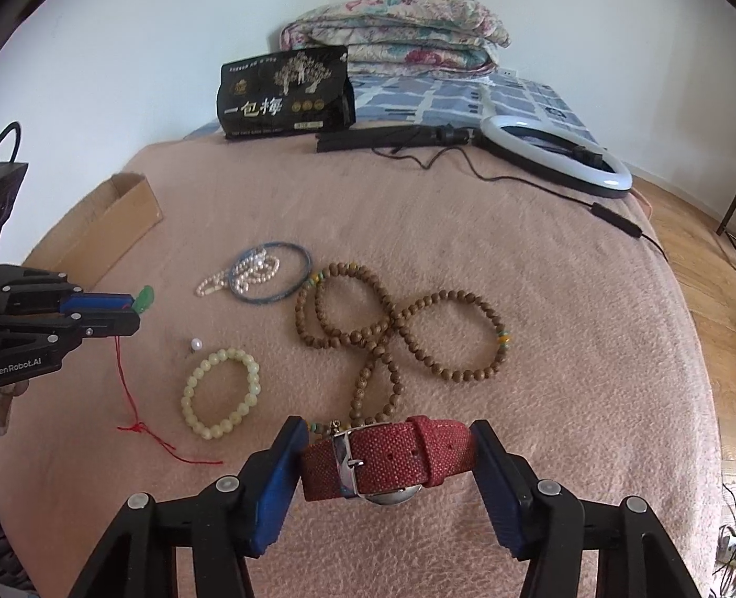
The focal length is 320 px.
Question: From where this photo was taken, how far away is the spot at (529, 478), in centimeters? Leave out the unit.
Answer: 7.1

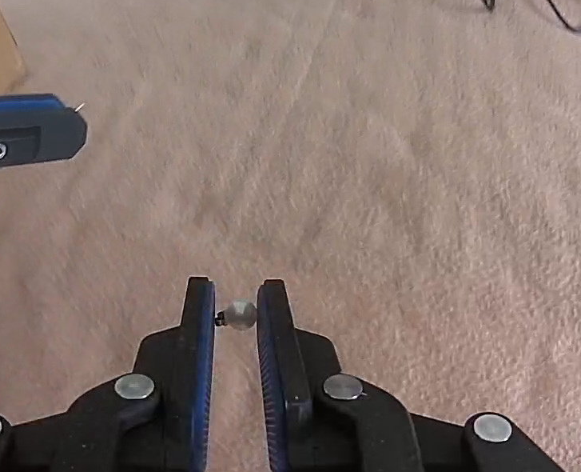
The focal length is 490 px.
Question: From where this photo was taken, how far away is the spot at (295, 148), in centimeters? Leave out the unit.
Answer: 24.8

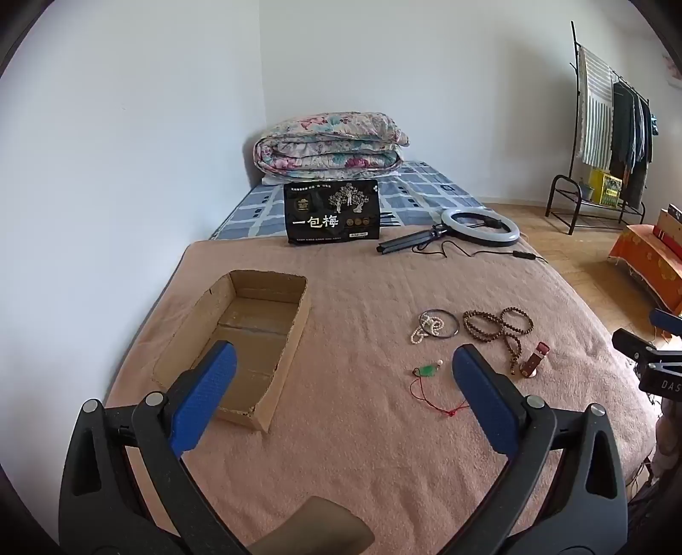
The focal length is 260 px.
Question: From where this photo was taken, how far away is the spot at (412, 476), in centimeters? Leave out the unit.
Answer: 21.9

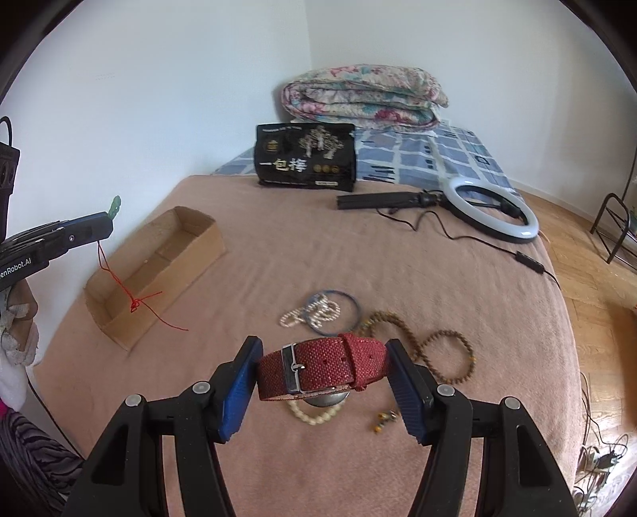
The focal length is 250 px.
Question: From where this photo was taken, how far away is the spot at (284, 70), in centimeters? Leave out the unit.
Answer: 91.3

